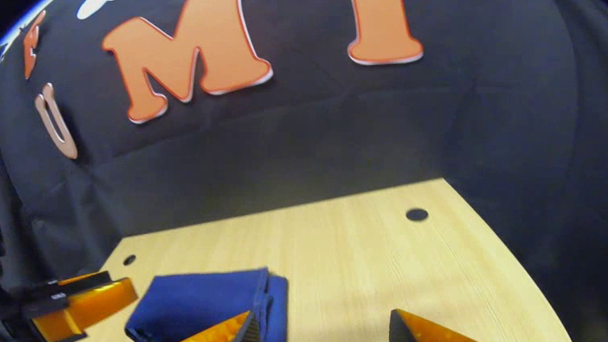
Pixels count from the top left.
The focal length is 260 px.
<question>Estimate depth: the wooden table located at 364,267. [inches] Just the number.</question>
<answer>16.9</answer>
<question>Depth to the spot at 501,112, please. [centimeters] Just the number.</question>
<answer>51.9</answer>
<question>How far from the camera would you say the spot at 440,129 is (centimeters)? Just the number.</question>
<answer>57.3</answer>
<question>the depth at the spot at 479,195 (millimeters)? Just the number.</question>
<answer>614</answer>
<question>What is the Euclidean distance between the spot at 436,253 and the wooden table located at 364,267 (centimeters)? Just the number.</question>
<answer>14.2</answer>
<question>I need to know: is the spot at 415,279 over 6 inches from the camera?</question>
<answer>yes</answer>
